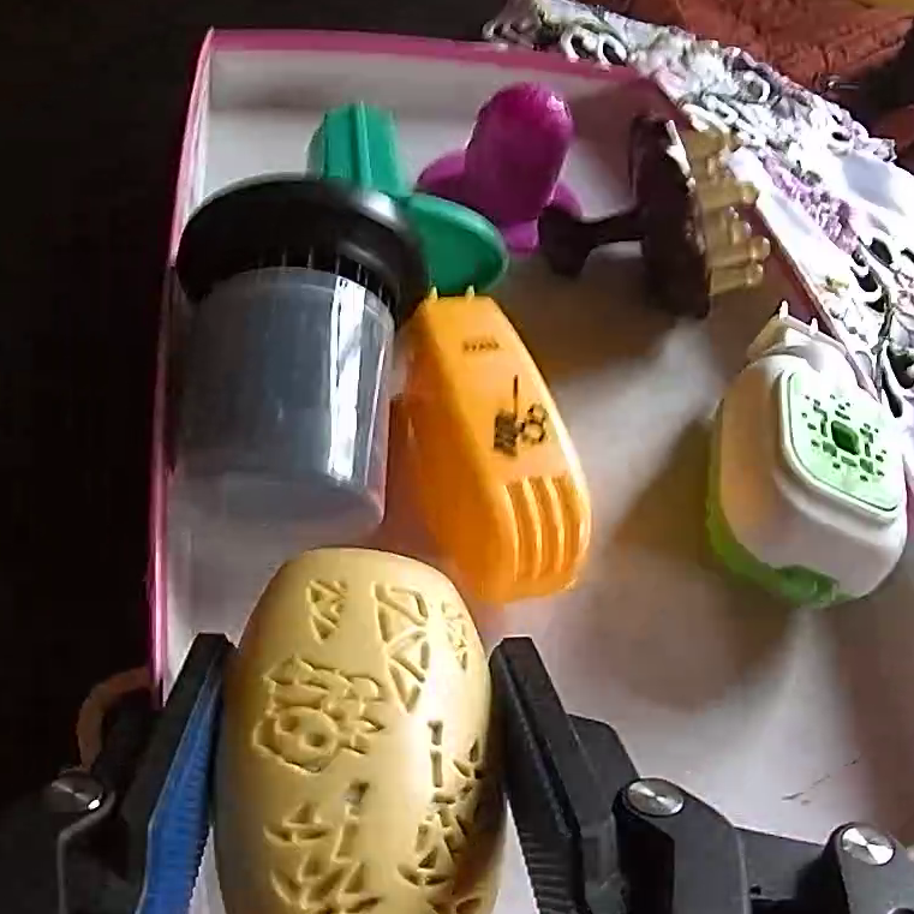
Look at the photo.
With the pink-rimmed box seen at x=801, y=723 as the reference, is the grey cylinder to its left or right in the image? Left
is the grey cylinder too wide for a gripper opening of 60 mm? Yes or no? No
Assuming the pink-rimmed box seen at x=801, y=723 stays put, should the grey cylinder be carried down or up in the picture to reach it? Down
